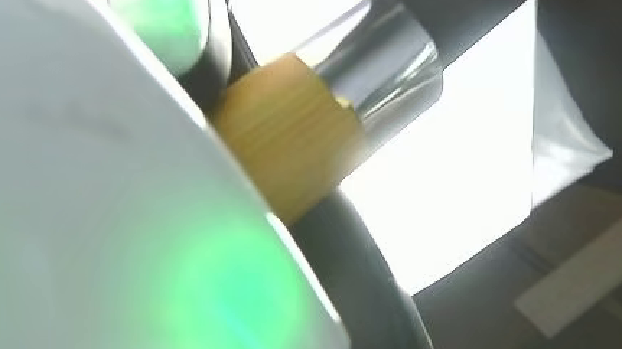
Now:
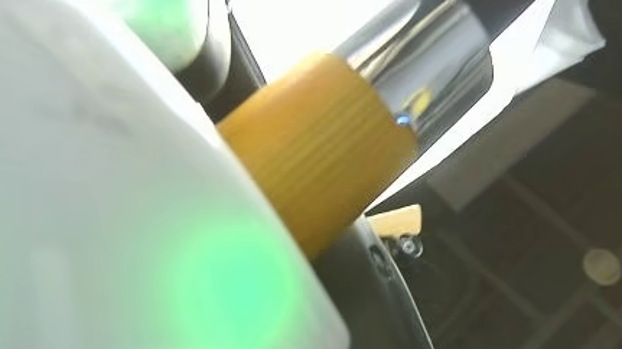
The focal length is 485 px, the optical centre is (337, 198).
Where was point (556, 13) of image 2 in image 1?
[547, 128]
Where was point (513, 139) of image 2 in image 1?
[612, 263]
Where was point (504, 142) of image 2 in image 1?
[602, 266]
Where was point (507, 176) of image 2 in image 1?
[608, 303]
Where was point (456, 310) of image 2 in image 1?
out of view
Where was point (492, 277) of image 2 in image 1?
out of view
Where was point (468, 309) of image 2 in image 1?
out of view
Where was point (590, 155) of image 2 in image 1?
out of view
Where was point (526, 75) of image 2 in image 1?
[537, 188]
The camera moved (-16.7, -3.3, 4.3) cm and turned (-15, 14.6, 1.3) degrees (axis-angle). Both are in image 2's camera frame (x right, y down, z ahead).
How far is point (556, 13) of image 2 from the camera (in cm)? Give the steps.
Same point in image 1: (547, 128)
Lens distortion: small
Without the rotation = (547, 128) rotated by (15, -14.6, -1.3) degrees = (418, -3)
Shift in x = 418 - 556 = -138 px
Pixels from centre = 418 - 337 = 81 px
Depth = (focal length * move right - pixels from centre * move ahead) / shift = (485 * (-16.7) - 81 * 4.3) / (-138) = (-8099.5 - 348.3) / (-138) = -8447.8 / (-138) = 61.2 cm
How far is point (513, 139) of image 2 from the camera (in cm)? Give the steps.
Same point in image 1: (612, 263)
Lens distortion: too large to triangulate
Depth ≈ 203.1 cm
